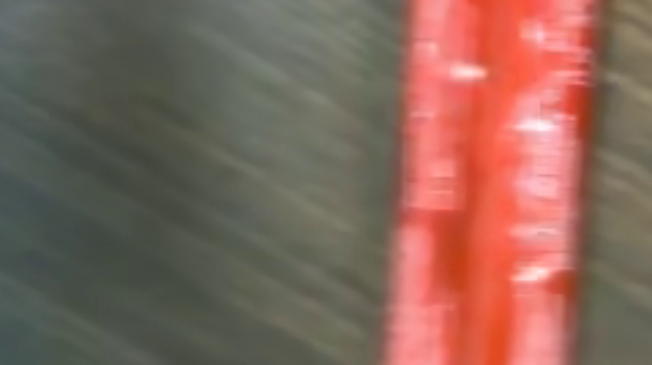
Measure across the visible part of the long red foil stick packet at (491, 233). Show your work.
Physical span ≈ 2.8 cm
Edge pixels: (399, 226), (578, 241)
Apparent span = √((578 − 399)² + (241 − 226)²) = 180 px
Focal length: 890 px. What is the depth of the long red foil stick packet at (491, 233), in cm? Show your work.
Distance from the camera = focal length × physical span ÷ apparent span = 890 × 2.8 ÷ 180 = 13.8 cm
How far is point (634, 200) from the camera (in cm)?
14.1
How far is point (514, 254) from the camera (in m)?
0.136
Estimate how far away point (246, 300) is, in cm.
13.9
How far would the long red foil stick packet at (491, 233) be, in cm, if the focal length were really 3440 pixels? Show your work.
Distance from the camera = focal length × physical span ÷ apparent span = 3440 × 2.8 ÷ 180 = 53.5 cm
